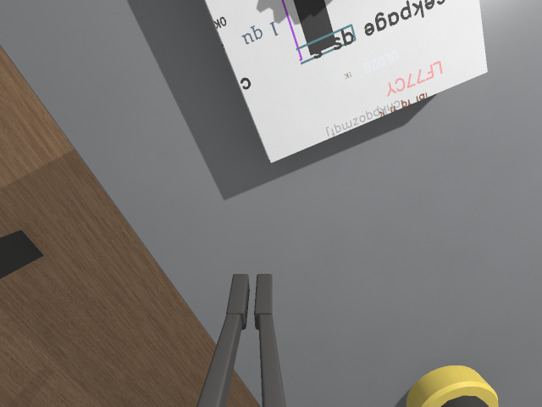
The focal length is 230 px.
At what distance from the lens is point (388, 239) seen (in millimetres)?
200

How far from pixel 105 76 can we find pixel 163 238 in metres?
0.122

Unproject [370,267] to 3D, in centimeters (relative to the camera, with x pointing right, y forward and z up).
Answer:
(9.1, 20.7, -5.8)

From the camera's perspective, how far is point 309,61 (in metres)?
0.131

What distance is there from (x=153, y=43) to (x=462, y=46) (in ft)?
0.634

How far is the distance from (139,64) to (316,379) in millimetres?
323

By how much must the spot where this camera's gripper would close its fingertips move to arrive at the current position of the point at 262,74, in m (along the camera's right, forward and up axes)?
(0.005, 0.009, 0.118)

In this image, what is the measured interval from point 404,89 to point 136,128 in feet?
0.595

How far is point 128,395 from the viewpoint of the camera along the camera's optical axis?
1.330 meters

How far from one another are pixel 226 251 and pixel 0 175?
1373mm

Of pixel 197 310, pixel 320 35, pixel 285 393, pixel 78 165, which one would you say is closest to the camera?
pixel 320 35

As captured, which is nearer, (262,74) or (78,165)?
(262,74)

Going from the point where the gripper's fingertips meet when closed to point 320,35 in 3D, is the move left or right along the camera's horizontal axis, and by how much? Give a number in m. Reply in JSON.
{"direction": "right", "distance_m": 0.038}

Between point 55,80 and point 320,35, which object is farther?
point 55,80

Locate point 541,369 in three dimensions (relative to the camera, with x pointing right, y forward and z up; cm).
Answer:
(30.7, 25.6, -18.8)

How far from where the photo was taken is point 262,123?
139 mm

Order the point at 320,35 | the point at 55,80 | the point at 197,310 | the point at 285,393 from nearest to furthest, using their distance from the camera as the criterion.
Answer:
the point at 320,35 → the point at 55,80 → the point at 197,310 → the point at 285,393

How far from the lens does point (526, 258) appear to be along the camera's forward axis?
215 millimetres

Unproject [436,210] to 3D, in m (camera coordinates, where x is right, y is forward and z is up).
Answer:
(0.144, 0.196, -0.006)

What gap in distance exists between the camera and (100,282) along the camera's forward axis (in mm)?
1129

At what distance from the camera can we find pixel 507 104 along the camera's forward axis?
0.577 feet

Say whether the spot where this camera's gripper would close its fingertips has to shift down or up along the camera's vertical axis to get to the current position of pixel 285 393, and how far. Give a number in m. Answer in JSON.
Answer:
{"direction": "down", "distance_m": 0.160}

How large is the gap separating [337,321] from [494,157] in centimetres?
19.8

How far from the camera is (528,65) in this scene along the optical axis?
0.555 ft

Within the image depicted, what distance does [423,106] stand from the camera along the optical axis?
0.172 meters

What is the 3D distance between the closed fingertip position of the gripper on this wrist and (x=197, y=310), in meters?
0.117

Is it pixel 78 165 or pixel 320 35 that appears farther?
pixel 78 165
